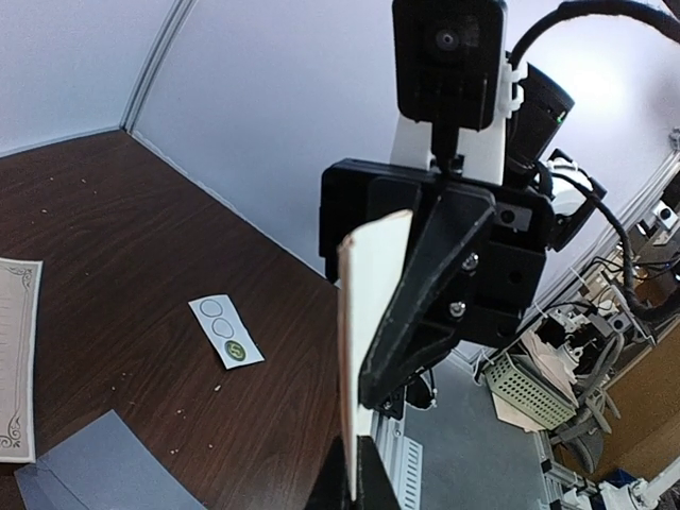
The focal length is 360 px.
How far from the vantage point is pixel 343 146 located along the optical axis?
663 millimetres

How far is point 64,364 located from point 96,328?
6.3 centimetres

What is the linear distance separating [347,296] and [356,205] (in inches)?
3.35

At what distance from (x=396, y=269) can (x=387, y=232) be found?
2.0cm

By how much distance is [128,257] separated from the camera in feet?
1.436

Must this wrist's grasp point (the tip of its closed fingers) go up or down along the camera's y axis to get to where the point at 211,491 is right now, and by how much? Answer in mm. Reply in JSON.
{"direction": "down", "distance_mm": 169}

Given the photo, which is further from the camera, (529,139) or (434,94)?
(529,139)

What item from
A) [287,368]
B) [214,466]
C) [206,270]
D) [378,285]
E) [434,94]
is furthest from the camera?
[206,270]

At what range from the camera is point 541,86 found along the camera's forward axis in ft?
0.523

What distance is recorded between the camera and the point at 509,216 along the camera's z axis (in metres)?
0.138

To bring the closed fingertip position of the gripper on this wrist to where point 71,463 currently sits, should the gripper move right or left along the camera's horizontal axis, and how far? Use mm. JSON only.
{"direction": "left", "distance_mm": 247}

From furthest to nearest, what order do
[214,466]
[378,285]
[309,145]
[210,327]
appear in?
1. [309,145]
2. [210,327]
3. [214,466]
4. [378,285]

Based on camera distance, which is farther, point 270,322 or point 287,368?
point 270,322

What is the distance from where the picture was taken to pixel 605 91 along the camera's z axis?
51.7 cm

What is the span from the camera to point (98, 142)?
56.8cm

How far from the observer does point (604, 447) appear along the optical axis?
192.0 centimetres

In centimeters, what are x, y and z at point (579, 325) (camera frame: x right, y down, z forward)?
(83.9, 21.7, 111.1)

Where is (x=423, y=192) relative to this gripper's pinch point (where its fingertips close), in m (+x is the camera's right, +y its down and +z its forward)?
(0.026, -0.080, 0.036)

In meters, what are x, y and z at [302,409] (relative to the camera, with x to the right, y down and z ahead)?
(-0.062, 0.187, 0.439)

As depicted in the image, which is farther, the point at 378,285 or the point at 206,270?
the point at 206,270

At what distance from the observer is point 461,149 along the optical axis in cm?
13.6

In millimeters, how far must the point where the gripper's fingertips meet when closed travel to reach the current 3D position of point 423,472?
461

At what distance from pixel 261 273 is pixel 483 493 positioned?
53.9 centimetres

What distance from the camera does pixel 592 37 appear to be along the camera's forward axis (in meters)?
0.479

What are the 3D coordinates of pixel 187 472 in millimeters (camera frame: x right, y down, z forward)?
(-159, 202, 287)

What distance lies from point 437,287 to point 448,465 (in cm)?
52.8

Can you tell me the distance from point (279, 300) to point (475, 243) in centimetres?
49.6
